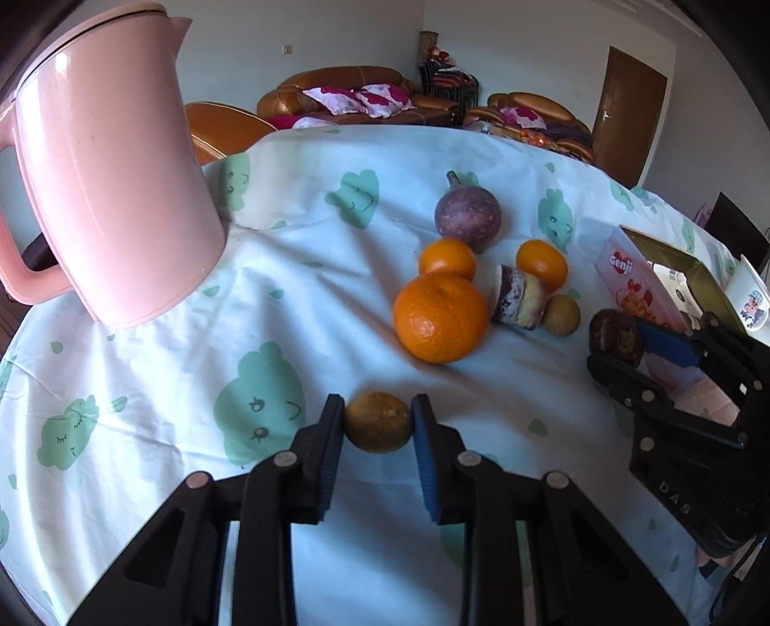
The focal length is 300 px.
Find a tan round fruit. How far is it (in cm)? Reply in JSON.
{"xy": [378, 422], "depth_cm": 10.3}
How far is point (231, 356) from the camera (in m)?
0.143
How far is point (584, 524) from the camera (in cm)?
4.4
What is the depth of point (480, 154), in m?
0.223
